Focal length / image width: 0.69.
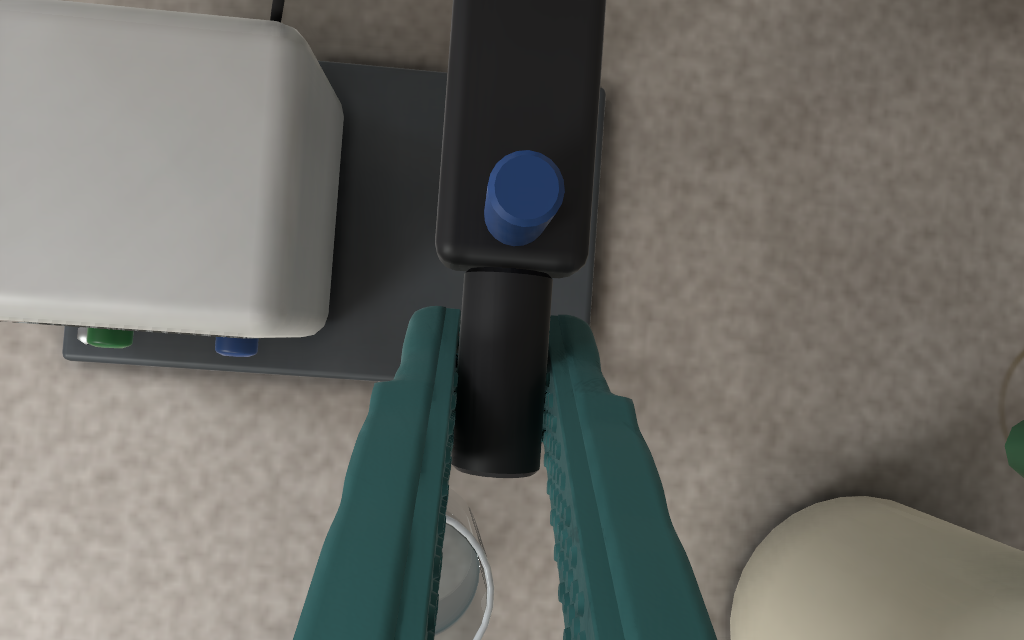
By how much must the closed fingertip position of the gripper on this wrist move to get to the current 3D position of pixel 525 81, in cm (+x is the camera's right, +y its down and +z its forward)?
(0.6, -5.1, -3.2)

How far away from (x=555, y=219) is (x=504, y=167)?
2.8cm

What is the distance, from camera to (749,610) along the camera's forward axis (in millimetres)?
347

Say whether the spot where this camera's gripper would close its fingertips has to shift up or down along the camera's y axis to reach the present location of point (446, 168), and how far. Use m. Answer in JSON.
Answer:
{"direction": "up", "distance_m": 0.034}

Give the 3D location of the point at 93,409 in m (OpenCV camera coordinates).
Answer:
(-0.211, 0.045, 0.360)

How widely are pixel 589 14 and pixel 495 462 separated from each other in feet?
0.29

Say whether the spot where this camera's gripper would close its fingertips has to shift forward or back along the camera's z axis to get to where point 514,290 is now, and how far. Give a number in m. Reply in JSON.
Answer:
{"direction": "back", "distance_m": 0.032}

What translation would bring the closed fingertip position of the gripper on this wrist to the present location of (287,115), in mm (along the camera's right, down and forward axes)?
(-80, -81, 96)

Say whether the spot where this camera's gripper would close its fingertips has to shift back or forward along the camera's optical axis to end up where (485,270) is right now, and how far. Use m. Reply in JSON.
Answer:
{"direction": "back", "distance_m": 0.031}

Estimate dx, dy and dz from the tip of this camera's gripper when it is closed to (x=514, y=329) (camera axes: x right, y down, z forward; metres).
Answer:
(0.003, -0.004, -0.032)

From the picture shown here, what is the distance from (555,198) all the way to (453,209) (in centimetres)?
3.0

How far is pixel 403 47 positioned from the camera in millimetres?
374

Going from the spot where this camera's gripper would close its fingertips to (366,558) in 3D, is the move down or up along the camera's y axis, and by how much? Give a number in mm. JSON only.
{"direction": "down", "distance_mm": 24}

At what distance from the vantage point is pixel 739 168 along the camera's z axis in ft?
1.26

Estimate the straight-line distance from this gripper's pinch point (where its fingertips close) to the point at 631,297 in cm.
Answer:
22.1

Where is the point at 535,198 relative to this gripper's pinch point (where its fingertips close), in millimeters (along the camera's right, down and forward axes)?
(7, -24, -58)

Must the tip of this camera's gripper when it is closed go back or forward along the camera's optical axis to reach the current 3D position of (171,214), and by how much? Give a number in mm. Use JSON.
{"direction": "forward", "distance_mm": 89}

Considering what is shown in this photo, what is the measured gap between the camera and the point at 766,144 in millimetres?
385

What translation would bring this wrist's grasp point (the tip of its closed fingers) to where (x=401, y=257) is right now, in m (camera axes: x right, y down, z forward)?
(-0.053, -0.037, 0.191)

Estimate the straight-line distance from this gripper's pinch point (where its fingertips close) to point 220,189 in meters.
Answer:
0.15
